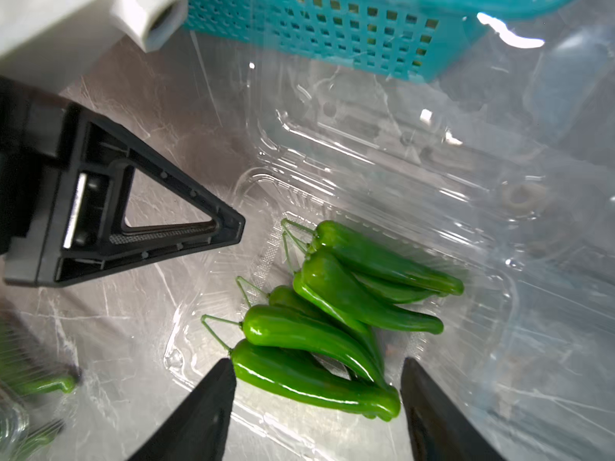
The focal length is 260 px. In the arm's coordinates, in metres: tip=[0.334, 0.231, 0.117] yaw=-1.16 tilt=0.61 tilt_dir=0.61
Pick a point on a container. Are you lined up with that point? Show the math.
Container: pixel (514, 171)
Spot straight below the gripper: (331, 331)
Error right in the picture: about 0.134 m
Error up in the picture: about 0.102 m
Picture right, in the arm's axes = (cos(yaw), sin(yaw)) = (cos(-1.16), sin(-1.16)) = (0.399, -0.917)
Picture up, in the arm's axes = (-sin(yaw), cos(yaw)) = (0.917, 0.399)
Move = error right * picture right + error up * picture up = 0.134 * (0.399, -0.917) + 0.102 * (0.917, 0.399) = (0.147, -0.082) m
Target = tip + move = (0.334, 0.231) + (0.147, -0.082) = (0.481, 0.149) m
Distance to move = sqrt(0.147^2 + (-0.082)^2) = 0.168 m
Lined up (within 0.02 m)? 0.168 >= 0.02, so no
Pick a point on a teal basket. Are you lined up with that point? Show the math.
Teal basket: pixel (389, 39)
Spot straight below the gripper: (331, 331)
Error right in the picture: about 0.038 m
Error up in the picture: about 0.170 m
Picture right, in the arm's axes = (cos(yaw), sin(yaw)) = (cos(-1.16), sin(-1.16)) = (0.399, -0.917)
Picture up, in the arm's axes = (-sin(yaw), cos(yaw)) = (0.917, 0.399)
Move = error right * picture right + error up * picture up = 0.038 * (0.399, -0.917) + 0.170 * (0.917, 0.399) = (0.171, 0.033) m
Target = tip + move = (0.334, 0.231) + (0.171, 0.033) = (0.505, 0.264) m
Distance to move = sqrt(0.171^2 + 0.033^2) = 0.174 m
Lined up (within 0.02 m)? 0.174 >= 0.02, so no
